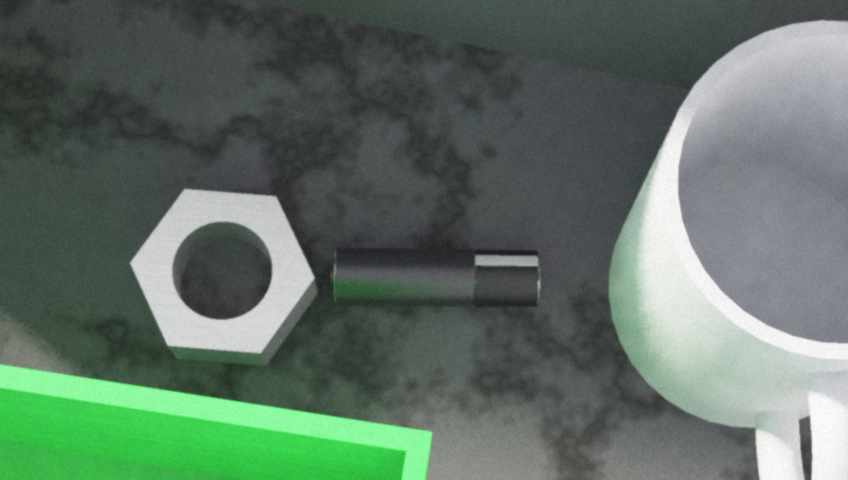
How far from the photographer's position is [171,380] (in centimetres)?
51.6

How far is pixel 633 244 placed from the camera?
46.7 cm

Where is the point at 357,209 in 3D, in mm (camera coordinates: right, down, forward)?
(-17, -8, 526)

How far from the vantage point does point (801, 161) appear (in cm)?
51.4

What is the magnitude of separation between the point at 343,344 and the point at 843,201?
0.426 feet

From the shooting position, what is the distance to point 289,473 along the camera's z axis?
1.558 feet

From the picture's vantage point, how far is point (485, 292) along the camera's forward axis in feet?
1.669

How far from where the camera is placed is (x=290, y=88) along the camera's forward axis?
0.532 metres

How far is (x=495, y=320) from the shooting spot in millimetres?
520

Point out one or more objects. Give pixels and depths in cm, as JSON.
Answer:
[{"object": "nut", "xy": [203, 228], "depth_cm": 50.7}]

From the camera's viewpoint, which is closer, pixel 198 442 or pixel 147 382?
pixel 198 442

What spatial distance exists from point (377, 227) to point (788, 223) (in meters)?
0.103

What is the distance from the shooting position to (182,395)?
395 millimetres

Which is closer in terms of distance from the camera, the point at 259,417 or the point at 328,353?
the point at 259,417

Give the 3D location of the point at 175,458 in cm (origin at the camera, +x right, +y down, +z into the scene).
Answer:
(-5.7, 5.1, 48.2)

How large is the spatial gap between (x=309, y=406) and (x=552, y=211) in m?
0.078

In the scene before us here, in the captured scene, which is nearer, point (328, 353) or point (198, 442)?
point (198, 442)

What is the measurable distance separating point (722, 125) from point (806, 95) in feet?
0.076
